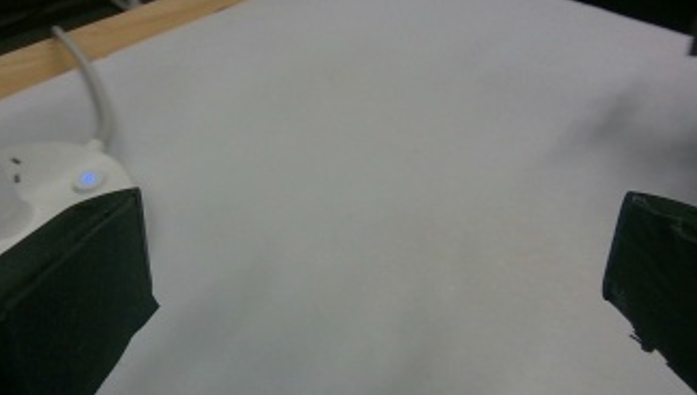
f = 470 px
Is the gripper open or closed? The gripper is open, with its two dark fingers far apart.
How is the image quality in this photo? The photo is rather dim and slightly blurry, with soft, grainy detail.
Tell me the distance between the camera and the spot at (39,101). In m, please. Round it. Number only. 0.31
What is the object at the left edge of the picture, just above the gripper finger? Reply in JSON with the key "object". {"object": "white device with a glowing blue light and a cable"}
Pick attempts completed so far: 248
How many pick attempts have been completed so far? 248 pick attempts have been completed so far.
